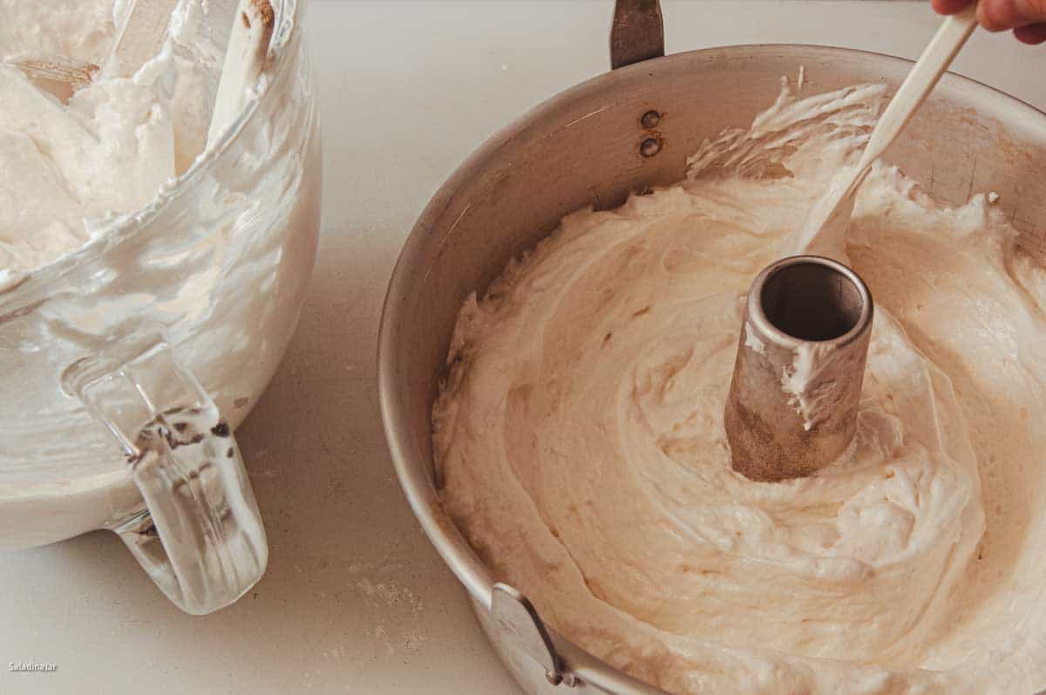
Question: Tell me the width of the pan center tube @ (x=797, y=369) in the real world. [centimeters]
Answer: Roughly 4.5cm.

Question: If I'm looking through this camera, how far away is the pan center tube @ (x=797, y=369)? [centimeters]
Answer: Roughly 54.4cm.

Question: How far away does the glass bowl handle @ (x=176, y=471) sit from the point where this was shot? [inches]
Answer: Roughly 19.4in.

